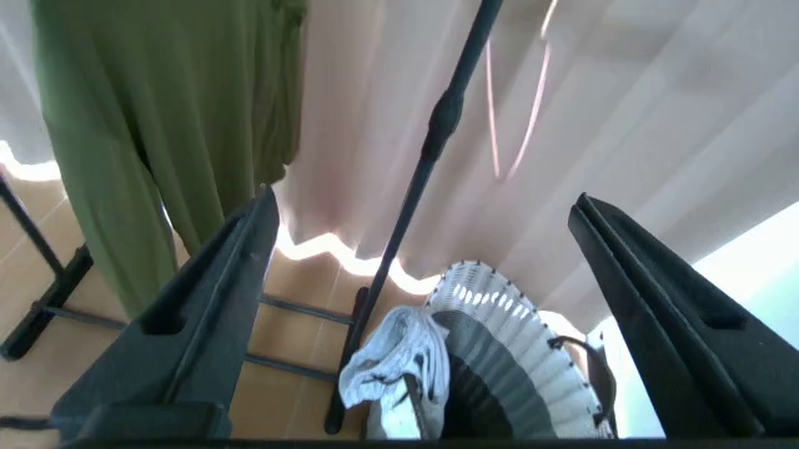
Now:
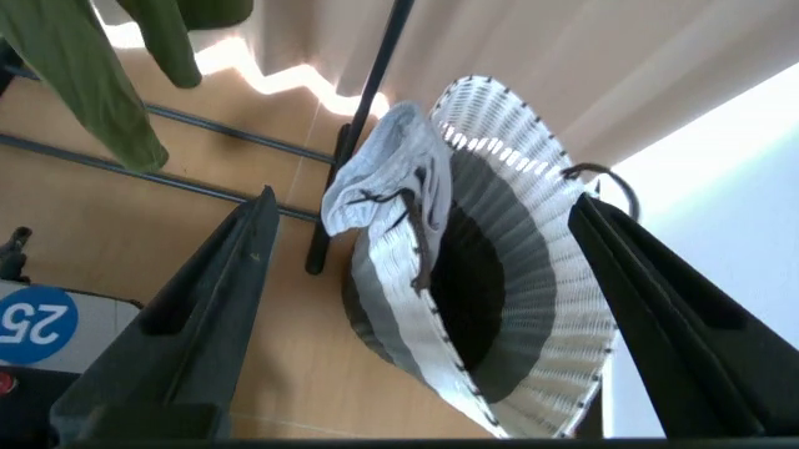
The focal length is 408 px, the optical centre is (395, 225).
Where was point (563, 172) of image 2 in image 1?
[549, 342]
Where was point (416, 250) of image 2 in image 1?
[418, 426]
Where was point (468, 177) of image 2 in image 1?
[471, 339]
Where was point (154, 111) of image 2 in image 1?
hidden
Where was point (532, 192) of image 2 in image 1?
[527, 357]
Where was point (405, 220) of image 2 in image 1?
[407, 399]
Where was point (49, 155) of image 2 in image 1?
[111, 325]
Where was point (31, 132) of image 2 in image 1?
[101, 306]
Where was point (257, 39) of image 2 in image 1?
[291, 218]
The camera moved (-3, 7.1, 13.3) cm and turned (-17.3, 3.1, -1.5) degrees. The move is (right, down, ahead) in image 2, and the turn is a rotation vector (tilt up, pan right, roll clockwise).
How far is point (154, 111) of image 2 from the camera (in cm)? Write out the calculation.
Match in image 1: hidden, so can't triangulate
Depth ≈ 86.9 cm
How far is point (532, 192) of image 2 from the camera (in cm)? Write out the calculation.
Match in image 1: (527, 357)
Lens distortion: small
With the camera's turn undone = (527, 357) rotated by (17.3, -3.1, 1.5) degrees = (495, 231)
Parallax in y = 231 − 192 = 39 px
Pixels from centre = 231 − 225 = 6 px
Depth = (focal length × move down − pixels from centre × move ahead) / parallax = (408 × 7.1 − 6 × 13.3) / 39 = (2896.8 − 79.8) / 39 = 2817 / 39 = 72.2 cm
